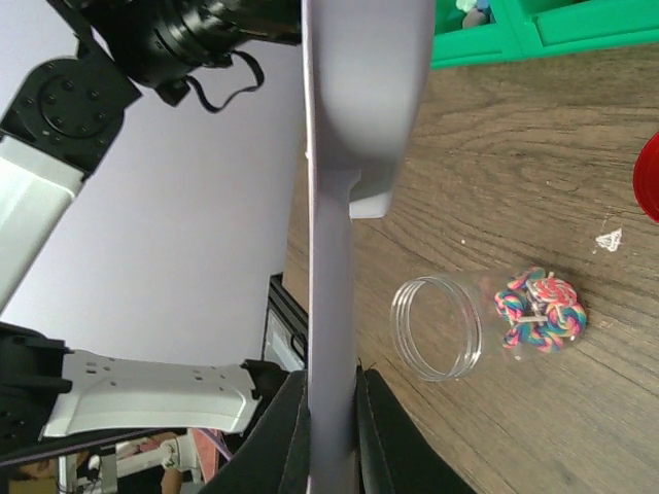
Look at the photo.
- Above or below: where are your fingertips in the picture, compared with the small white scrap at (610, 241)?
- Below.
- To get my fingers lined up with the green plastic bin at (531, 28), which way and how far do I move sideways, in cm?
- Right: 12.5 cm.
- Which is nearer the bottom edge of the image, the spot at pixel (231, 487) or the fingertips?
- The spot at pixel (231, 487).
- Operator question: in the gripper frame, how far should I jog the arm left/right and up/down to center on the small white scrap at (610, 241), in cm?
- Right: 17.9 cm; down: 3.4 cm.
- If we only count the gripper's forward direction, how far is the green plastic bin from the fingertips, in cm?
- About 21.6 cm.
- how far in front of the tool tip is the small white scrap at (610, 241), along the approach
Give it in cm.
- About 16.6 cm.
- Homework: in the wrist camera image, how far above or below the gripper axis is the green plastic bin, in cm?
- Up: 9.0 cm.
